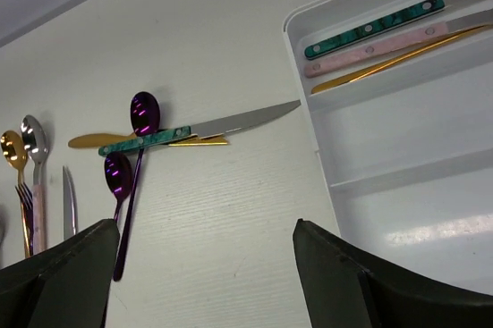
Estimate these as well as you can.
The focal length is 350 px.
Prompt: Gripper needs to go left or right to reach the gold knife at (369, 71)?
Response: Right.

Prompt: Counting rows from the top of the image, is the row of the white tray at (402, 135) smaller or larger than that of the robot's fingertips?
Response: The row number is smaller for the white tray at (402, 135).

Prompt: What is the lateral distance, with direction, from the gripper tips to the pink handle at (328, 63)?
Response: For the pink handle at (328, 63): 11.3 centimeters to the right.

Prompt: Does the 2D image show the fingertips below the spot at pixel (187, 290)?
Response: No.

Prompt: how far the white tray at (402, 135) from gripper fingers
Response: About 22.5 centimeters.

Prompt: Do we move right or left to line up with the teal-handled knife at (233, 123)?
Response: Right for the teal-handled knife at (233, 123).

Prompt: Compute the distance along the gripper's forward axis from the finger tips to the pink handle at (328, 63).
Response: Roughly 20.8 centimeters.

